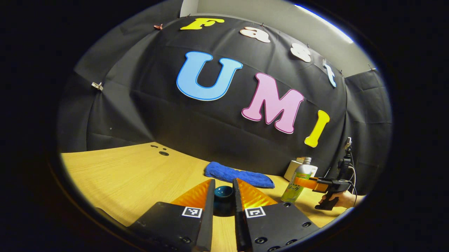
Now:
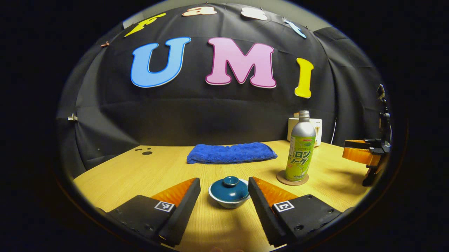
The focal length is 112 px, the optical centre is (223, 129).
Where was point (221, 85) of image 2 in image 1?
[252, 120]
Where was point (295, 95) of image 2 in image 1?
[304, 143]
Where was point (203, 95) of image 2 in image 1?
[234, 123]
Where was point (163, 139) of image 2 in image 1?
[181, 146]
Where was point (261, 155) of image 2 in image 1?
[264, 184]
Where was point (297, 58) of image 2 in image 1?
[319, 111]
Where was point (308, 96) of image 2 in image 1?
[314, 145]
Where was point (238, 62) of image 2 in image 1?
[271, 104]
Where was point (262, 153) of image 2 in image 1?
[265, 182]
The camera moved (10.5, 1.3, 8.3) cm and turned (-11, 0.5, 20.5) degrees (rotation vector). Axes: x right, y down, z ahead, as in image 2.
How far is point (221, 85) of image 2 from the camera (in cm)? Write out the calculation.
Same point in image 1: (252, 120)
Lens distortion: too large to triangulate
Depth by eye ≈ 45.3 cm
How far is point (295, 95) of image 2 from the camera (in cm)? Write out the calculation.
Same point in image 1: (304, 143)
Lens distortion: too large to triangulate
Depth by eye ≈ 49.7 cm
